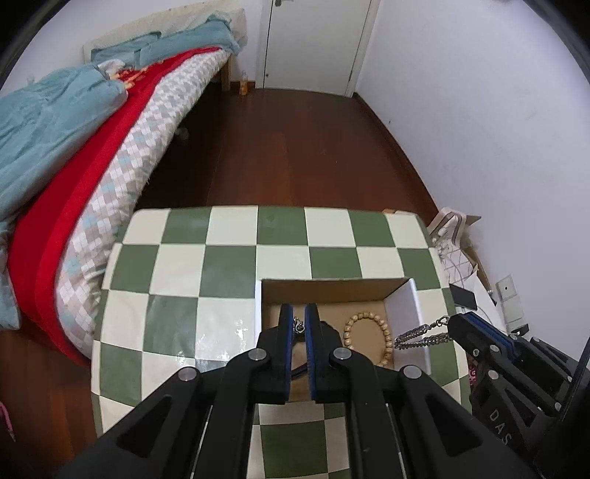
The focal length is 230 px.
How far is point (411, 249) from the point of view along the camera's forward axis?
14.41 inches

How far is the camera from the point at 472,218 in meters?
0.664

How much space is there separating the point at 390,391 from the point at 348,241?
0.304 m

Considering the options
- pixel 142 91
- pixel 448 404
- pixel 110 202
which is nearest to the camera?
pixel 448 404

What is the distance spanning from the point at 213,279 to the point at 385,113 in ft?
5.666

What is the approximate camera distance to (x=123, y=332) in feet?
0.740

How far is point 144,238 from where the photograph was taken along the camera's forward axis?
0.303 meters

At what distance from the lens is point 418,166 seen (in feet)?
3.740

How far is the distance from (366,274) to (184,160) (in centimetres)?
113.9

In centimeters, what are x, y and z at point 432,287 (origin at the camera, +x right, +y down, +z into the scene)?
(22.9, 6.4, 33.1)

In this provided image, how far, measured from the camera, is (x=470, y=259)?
71.7 cm

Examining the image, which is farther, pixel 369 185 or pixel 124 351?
pixel 369 185

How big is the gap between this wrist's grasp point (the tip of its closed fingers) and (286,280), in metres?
0.098

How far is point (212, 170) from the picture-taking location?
1.030m

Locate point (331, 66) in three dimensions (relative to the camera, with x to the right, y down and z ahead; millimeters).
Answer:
(315, -1679, 1544)

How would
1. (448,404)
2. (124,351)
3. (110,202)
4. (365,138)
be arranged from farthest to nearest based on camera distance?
1. (365,138)
2. (110,202)
3. (124,351)
4. (448,404)

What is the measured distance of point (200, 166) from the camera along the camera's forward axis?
1.039 meters

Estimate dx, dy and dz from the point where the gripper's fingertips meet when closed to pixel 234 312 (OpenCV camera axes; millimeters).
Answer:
(-79, 44, 141)

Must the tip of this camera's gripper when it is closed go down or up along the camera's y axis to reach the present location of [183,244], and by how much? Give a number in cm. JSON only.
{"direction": "up", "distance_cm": 4.3}

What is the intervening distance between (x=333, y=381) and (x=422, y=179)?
53.31 inches

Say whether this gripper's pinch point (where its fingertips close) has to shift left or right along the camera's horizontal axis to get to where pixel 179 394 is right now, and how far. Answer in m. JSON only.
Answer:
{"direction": "left", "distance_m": 0.033}

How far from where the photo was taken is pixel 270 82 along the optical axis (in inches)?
65.92

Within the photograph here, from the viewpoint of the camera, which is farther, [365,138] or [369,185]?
[365,138]

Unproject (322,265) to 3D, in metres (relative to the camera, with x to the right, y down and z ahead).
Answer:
(0.037, 0.022, 0.324)

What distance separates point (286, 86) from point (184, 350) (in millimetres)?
2234

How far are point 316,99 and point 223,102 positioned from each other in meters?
0.807
